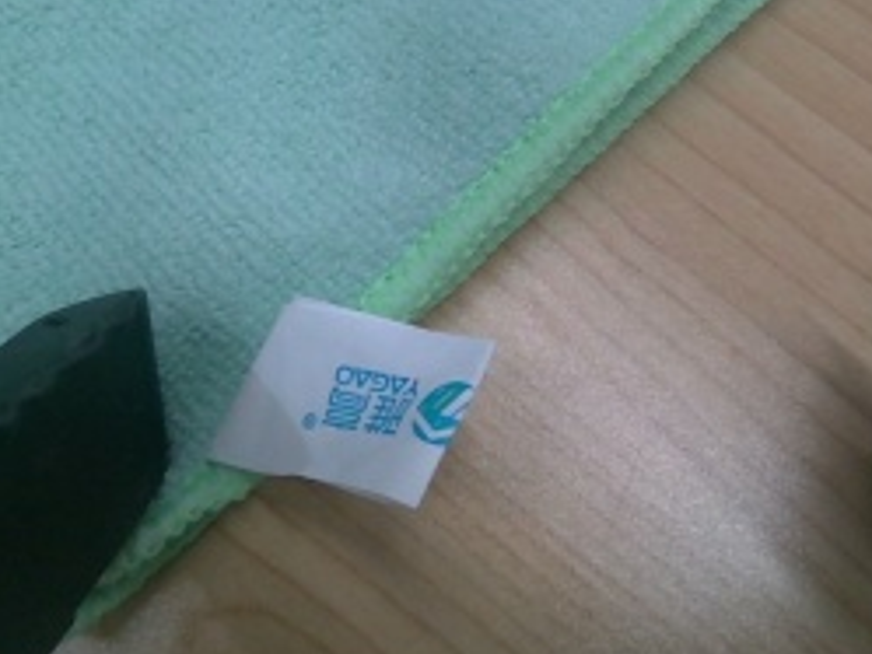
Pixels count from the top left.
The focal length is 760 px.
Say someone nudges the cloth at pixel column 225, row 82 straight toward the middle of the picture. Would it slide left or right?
Right
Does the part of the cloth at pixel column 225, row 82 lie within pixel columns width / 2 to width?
No
